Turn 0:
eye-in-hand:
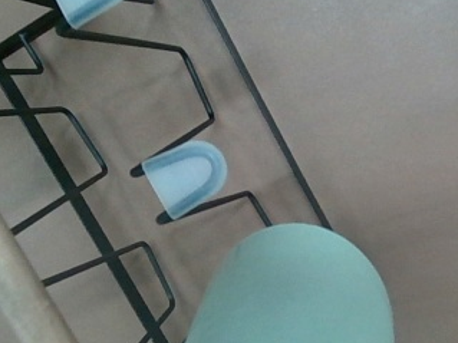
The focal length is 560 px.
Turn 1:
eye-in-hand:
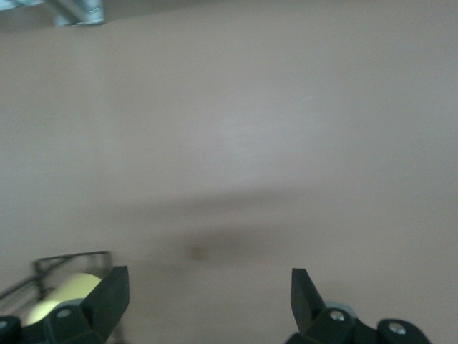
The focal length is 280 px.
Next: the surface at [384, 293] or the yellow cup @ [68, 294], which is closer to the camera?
The yellow cup @ [68, 294]

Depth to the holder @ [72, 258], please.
490 mm

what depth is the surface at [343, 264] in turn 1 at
476 mm

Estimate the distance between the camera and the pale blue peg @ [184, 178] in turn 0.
192 mm

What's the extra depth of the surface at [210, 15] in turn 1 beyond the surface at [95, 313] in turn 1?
355 mm

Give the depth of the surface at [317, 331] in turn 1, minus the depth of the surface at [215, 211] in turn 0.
-245 mm

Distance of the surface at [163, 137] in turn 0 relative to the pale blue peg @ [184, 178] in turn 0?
153 mm

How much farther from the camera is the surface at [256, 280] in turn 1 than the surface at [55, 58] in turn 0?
131 mm

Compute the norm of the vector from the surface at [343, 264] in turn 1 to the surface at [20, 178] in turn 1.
588 mm

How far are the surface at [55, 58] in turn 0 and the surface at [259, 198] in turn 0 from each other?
146 mm

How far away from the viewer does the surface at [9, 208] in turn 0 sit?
374 mm

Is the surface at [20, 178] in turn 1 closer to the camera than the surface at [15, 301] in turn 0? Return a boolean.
False

